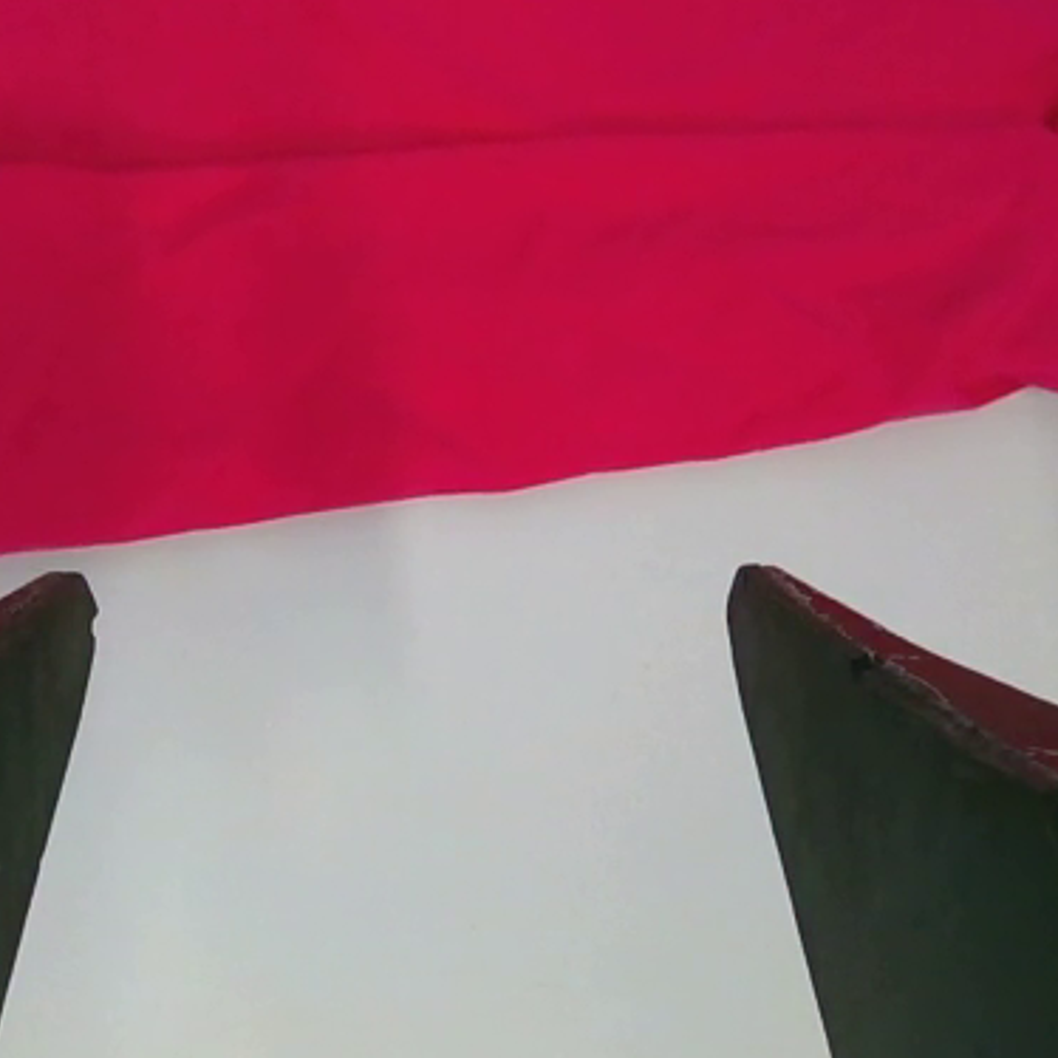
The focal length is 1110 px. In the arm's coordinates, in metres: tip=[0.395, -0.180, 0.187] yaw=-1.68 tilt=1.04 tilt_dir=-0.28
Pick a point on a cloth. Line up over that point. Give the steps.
Cloth: pixel (281, 199)
Where the gripper would land: (239, 608)
Error right in the picture ≈ 0.008 m
Error up in the picture ≈ 0.119 m
Picture right, in the arm's axes = (cos(yaw), sin(yaw)) = (cos(-1.68), sin(-1.68)) = (-0.109, -0.994)
Picture up, in the arm's axes = (-sin(yaw), cos(yaw)) = (0.994, -0.109)
Move = error right × picture right + error up × picture up = 0.008 × (-0.109, -0.994) + 0.119 × (0.994, -0.109) = (0.117, -0.021) m
Target = tip + move = (0.395, -0.180) + (0.117, -0.021) = (0.512, -0.201) m
Length of the move = √(0.117² + (-0.021)²) = 0.119 m
Lined up already (within 0.02 m)? 0.119 ≥ 0.02, so no
